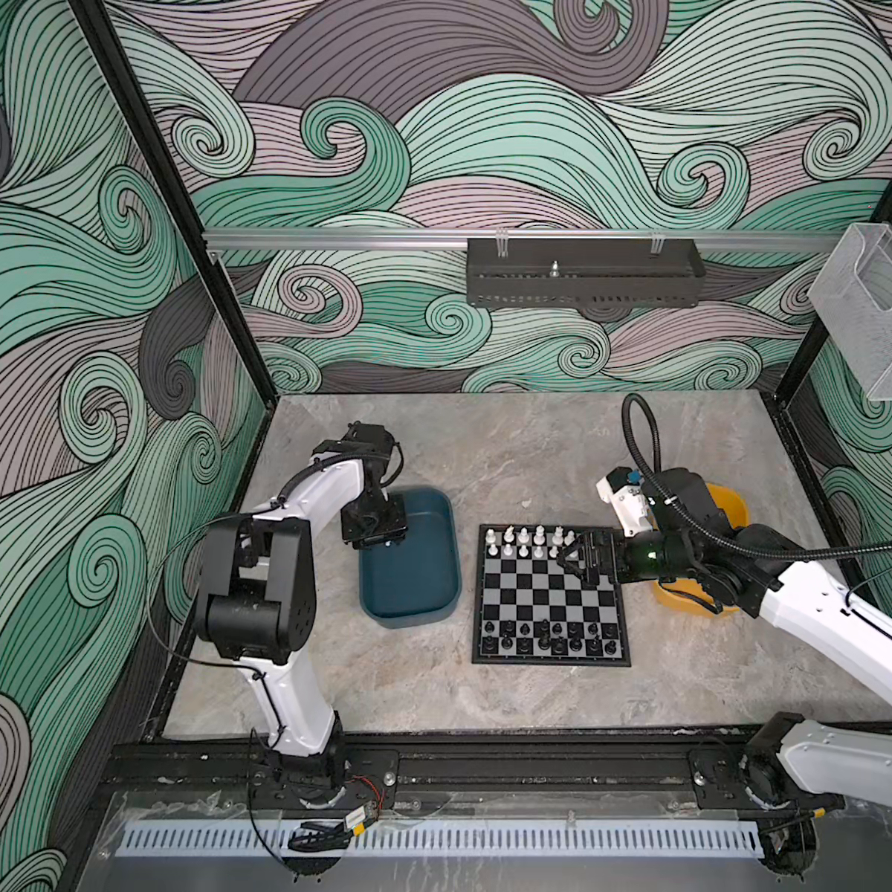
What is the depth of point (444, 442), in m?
1.16
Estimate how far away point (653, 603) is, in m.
0.93
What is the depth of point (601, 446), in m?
1.16
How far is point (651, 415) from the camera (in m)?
0.74
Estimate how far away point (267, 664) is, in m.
0.53
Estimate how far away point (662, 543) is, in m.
0.65
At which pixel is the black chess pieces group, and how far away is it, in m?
(540, 636), 0.850 m
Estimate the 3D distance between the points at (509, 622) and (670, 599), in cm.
26.0
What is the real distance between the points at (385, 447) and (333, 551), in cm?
28.1
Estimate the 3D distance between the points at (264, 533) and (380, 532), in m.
0.32
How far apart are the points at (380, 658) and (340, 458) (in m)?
0.39
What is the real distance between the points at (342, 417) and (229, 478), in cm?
26.2
